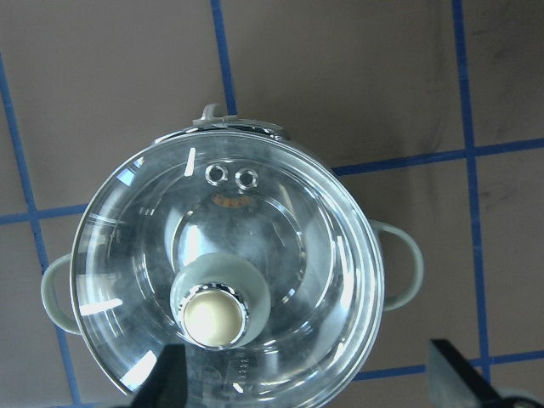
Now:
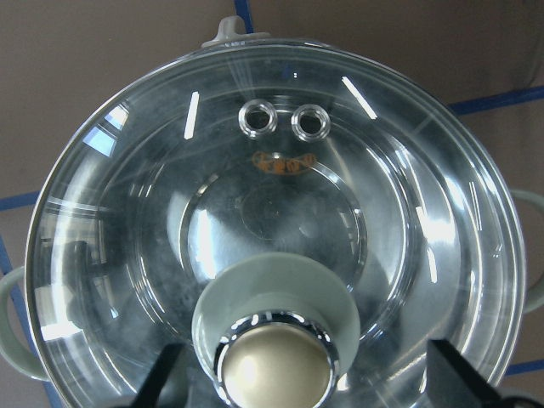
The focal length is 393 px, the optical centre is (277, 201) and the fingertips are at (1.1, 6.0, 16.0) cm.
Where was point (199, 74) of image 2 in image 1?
[185, 145]
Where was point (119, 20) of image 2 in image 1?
[141, 90]
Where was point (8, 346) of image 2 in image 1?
[52, 309]
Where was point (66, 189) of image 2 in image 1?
[101, 208]
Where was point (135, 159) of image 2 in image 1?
[144, 191]
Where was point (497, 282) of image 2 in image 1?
[371, 280]
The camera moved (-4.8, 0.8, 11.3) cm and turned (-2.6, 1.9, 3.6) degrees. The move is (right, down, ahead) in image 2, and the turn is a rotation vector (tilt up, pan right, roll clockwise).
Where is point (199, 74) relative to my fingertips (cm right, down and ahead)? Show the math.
Same point in image 1: (185, 145)
Lens distortion: small
Corrected for the turn = (185, 145) rotated by (2.6, -1.9, -3.6) degrees = (166, 133)
Disparity in y = 133 - 74 = 59 px
Pixels from centre = 133 - 201 = -68 px
Depth = (focal length * move down - pixels from centre * move ahead) / disparity = (393 * 0.8 - (-68) * 11.3) / 59 = (314.4 - (-768.4)) / 59 = 1082.8 / 59 = 18.4 cm
Right of the camera = (x - centre x) * depth / focal length = (199 - 277) * 18.4 / 393 = -3.7 cm
Down from the camera = (y - centre y) * depth / focal length = (74 - 201) * 18.4 / 393 = -5.9 cm
Offset = (right, down, depth) - fingertips = (-3.7, -5.9, 18.4) - (1.1, 6.0, 16.0) = (-4.8, -11.9, 2.4) cm
Between the fingers? no
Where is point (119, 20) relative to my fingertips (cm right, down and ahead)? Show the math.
Same point in image 1: (141, 90)
Lens distortion: small
Corrected for the turn = (141, 90) rotated by (2.6, -1.9, -3.6) degrees = (117, 78)
Disparity in y = 78 - 20 = 58 px
Pixels from centre = 78 - 201 = -123 px
Depth = (focal length * move down - pixels from centre * move ahead) / disparity = (393 * 0.8 - (-123) * 11.3) / 58 = (314.4 - (-1389.9)) / 58 = 1704.3 / 58 = 29.4 cm
Right of the camera = (x - centre x) * depth / focal length = (119 - 277) * 29.4 / 393 = -11.8 cm
Down from the camera = (y - centre y) * depth / focal length = (20 - 201) * 29.4 / 393 = -13.5 cm
Offset = (right, down, depth) - fingertips = (-11.8, -13.5, 29.4) - (1.1, 6.0, 16.0) = (-12.9, -19.5, 13.4) cm
Between the fingers? no
